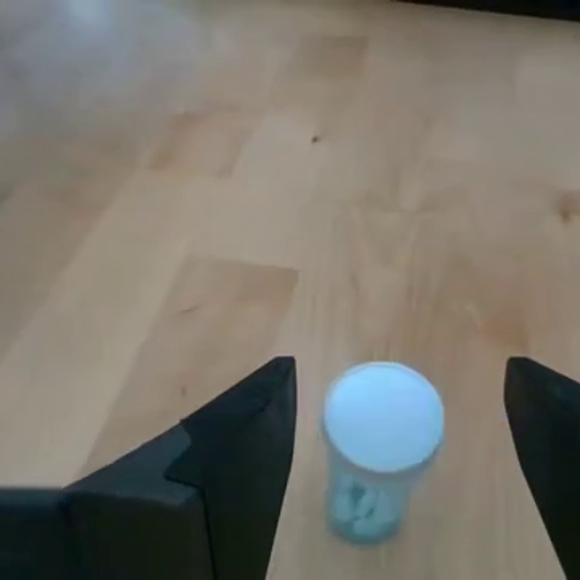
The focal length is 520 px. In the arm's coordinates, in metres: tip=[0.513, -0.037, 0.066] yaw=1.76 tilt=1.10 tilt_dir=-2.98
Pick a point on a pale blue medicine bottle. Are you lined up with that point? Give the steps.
Pale blue medicine bottle: at (382, 439)
Where the gripper would land, going straight down: (397, 386)
Offset right in the image: about -0.003 m
Offset up in the image: about -0.012 m
Image right, in the arm's axes = (cos(yaw), sin(yaw)) = (cos(1.76), sin(1.76)) = (-0.188, 0.982)
Image up, in the arm's axes = (-sin(yaw), cos(yaw)) = (-0.982, -0.188)
Move = offset right * image right + offset up * image up = -0.003 * (-0.188, 0.982) + (-0.012) * (-0.982, -0.188) = (0.012, -0.001) m
New position = tip + move = (0.513, -0.037) + (0.012, -0.001) = (0.525, -0.038) m
Length of the move = sqrt(0.012^2 + (-0.001)^2) = 0.012 m
Lined up (within 0.02 m)? 0.012 < 0.02, so yes
